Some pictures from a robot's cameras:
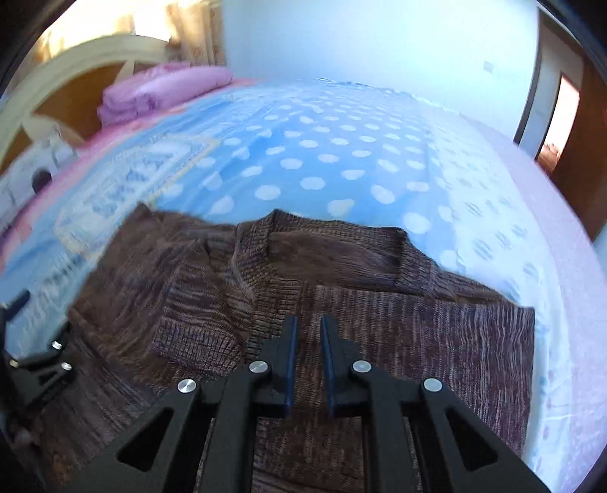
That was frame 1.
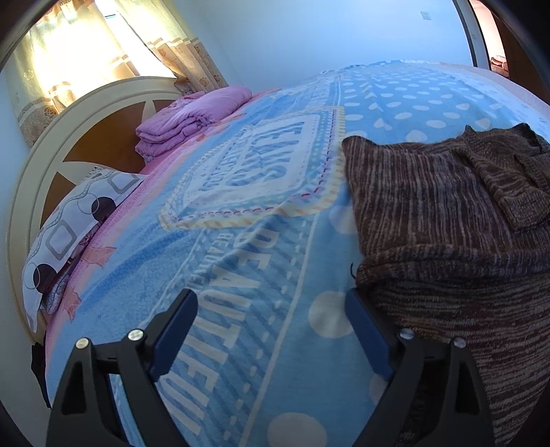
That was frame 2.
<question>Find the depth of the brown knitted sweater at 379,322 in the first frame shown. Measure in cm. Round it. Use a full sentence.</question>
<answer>The camera is 15 centimetres from the brown knitted sweater at 379,322 in the first frame shown.</answer>
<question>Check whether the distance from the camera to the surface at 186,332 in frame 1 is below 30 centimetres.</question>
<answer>yes</answer>
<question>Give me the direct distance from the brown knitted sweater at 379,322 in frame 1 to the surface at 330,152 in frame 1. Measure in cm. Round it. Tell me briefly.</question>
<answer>Looks like 28 centimetres.</answer>
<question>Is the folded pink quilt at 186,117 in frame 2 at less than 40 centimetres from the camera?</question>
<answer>no</answer>
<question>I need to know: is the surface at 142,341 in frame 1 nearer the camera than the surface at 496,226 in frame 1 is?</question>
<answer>yes</answer>
